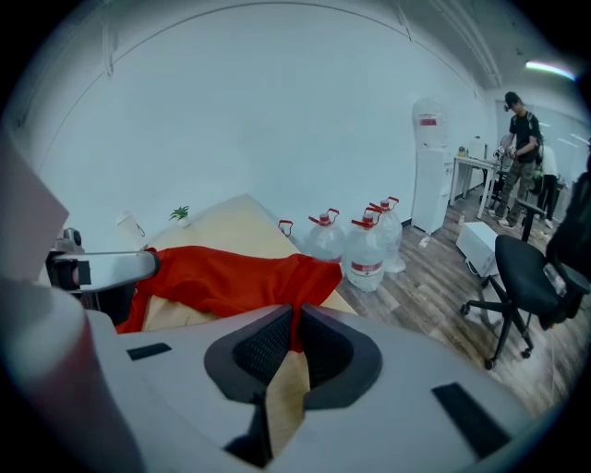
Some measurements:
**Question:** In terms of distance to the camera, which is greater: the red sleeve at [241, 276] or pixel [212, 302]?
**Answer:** The red sleeve at [241, 276].

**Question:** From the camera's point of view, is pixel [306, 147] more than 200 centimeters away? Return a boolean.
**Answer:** False

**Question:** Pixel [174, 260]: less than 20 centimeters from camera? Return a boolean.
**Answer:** False

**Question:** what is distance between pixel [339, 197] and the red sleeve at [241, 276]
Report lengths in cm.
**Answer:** Around 97 centimeters.

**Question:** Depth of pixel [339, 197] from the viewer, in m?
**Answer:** Around 0.99 meters.

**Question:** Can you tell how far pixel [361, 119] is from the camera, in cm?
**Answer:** Around 76 centimeters.

